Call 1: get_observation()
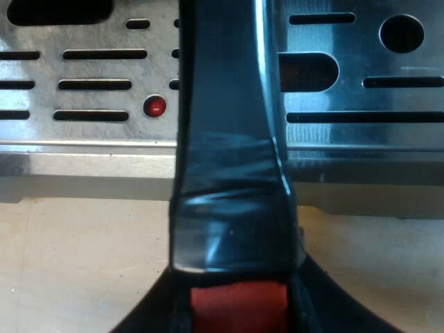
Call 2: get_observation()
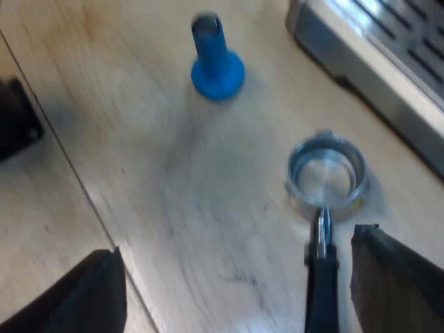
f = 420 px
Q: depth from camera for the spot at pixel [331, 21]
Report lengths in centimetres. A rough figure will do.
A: 35 centimetres.
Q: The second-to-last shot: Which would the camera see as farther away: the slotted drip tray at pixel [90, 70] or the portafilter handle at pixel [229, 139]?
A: The slotted drip tray.
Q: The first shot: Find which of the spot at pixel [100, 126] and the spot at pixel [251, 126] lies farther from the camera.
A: The spot at pixel [100, 126].
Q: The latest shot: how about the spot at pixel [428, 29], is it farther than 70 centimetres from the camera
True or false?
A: False.
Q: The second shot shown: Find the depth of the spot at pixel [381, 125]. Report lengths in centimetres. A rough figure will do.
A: 37 centimetres.
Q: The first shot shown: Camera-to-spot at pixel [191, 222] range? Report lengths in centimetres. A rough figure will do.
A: 8 centimetres.
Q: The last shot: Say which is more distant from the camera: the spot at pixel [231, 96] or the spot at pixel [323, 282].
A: The spot at pixel [231, 96].
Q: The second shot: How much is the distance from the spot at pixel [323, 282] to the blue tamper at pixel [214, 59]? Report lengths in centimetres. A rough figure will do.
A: 20 centimetres.
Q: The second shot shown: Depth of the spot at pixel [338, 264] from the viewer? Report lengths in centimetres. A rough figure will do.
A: 32 centimetres.
